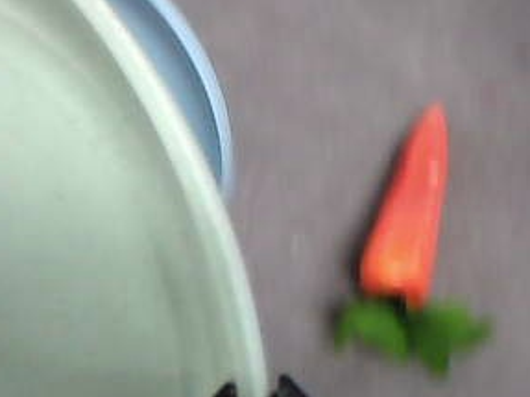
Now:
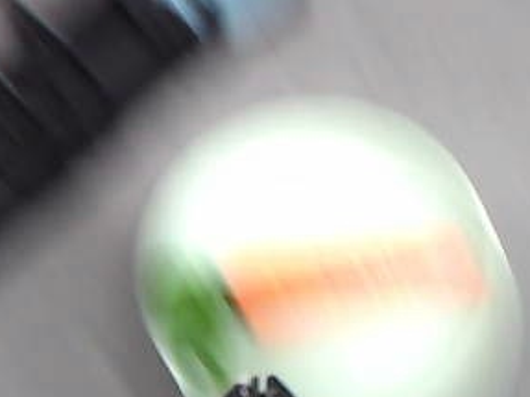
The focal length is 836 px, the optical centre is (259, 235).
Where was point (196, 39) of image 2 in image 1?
hidden
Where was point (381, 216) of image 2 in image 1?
out of view
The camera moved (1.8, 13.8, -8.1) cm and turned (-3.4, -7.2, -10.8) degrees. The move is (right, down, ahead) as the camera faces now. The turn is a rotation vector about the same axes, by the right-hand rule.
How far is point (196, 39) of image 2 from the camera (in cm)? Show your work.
Match in image 1: hidden, so can't triangulate
Depth by eye: about 57.4 cm
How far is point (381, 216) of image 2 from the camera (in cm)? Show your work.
Match in image 1: out of view, so can't triangulate
Depth by eye: about 50.8 cm
